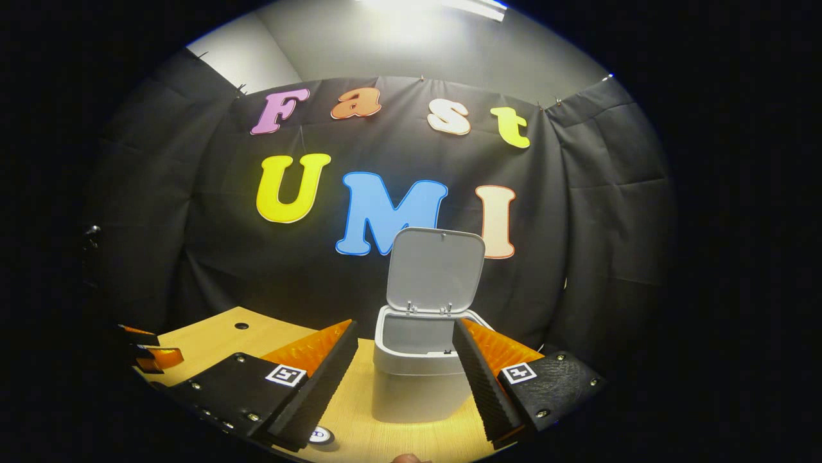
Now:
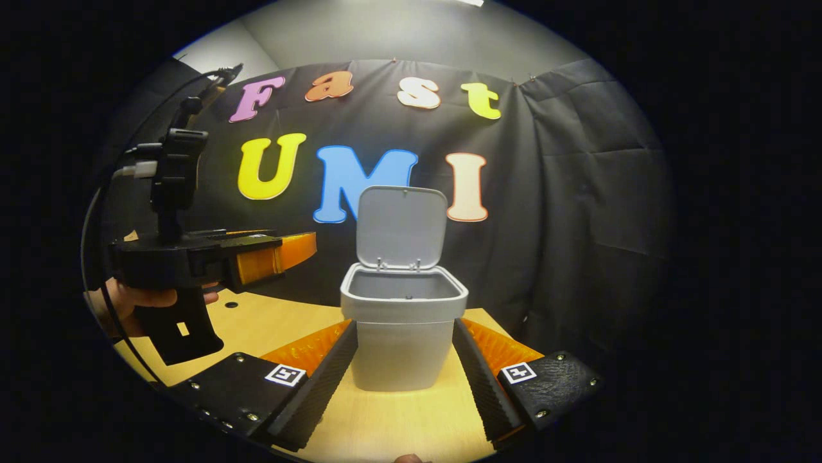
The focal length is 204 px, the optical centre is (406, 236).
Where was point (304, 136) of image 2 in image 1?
[329, 158]
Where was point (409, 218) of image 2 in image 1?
[445, 263]
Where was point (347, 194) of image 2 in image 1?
[373, 226]
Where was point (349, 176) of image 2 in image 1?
[376, 207]
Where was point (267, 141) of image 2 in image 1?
[289, 160]
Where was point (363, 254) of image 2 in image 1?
[393, 298]
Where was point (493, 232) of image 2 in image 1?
[518, 268]
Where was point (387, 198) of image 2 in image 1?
[424, 241]
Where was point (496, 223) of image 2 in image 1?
[521, 259]
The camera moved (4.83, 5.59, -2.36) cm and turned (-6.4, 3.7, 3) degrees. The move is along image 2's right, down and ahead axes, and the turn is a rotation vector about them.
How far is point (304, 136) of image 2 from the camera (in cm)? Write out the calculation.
Same point in image 1: (329, 158)
Lens distortion: too large to triangulate
Depth by eye ≈ 62.2 cm
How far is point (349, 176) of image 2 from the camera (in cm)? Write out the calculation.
Same point in image 1: (376, 207)
Lens distortion: too large to triangulate
Depth by eye ≈ 66.0 cm
